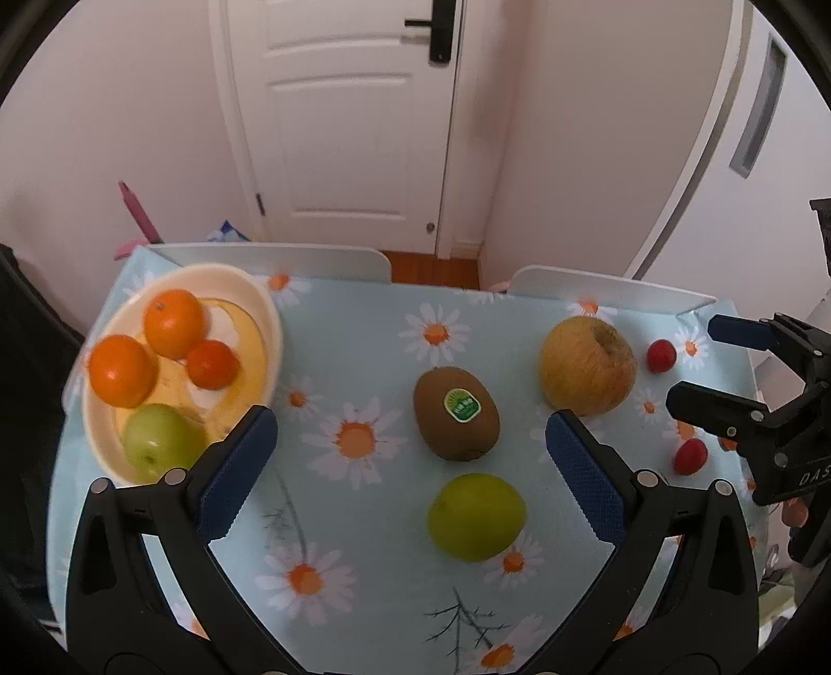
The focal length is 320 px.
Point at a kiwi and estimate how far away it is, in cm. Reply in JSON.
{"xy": [456, 413], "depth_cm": 17.4}
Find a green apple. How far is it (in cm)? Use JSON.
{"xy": [156, 442], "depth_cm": 12.9}
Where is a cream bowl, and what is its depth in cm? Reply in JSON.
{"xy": [268, 312], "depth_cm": 21.6}
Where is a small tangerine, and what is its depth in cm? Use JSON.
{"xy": [213, 365], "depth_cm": 18.7}
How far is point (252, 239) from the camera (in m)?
1.265
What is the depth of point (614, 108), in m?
0.315
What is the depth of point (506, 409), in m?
0.214
